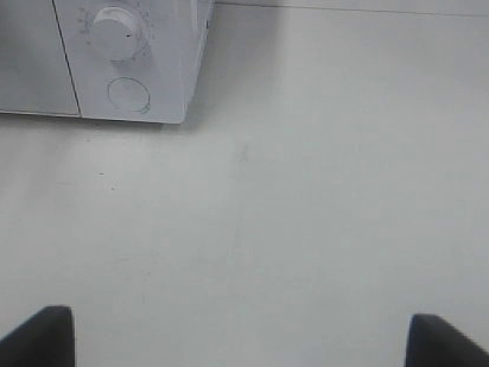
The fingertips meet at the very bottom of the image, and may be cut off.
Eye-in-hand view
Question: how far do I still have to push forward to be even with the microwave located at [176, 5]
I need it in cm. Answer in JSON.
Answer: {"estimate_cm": 35.6}

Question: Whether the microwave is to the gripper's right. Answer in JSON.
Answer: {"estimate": false}

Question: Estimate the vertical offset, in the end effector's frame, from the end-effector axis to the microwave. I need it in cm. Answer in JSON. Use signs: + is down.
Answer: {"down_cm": -4.8}

